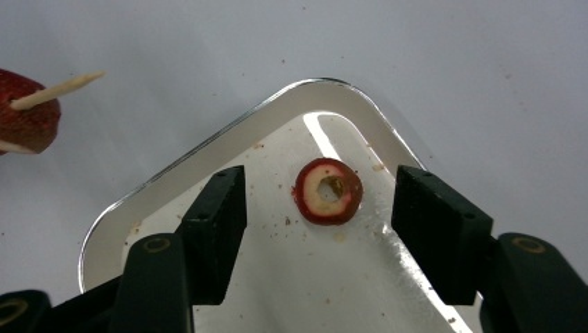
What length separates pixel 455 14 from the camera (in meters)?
0.15

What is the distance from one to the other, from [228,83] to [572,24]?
0.17 meters

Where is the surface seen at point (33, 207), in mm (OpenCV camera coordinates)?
(-136, 22, 157)

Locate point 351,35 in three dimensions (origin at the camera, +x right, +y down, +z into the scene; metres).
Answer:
(0.030, -0.068, 0.156)

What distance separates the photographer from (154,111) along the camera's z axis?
159 mm

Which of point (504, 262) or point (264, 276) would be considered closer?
point (504, 262)

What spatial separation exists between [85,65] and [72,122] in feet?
0.11

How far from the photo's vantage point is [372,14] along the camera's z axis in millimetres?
157

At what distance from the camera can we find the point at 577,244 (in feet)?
0.43

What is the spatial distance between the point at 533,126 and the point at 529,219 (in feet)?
0.14

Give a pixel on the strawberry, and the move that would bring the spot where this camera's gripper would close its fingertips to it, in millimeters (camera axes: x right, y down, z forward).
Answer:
(27, 115), offset (-88, -21, -24)

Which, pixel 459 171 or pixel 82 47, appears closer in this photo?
pixel 459 171

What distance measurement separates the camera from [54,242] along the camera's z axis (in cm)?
15.2

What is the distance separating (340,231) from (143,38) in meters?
0.15

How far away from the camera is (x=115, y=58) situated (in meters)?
0.17

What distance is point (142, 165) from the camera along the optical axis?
0.15m

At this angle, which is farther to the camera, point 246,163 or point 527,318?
point 246,163

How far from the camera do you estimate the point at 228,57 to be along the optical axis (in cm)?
16.1
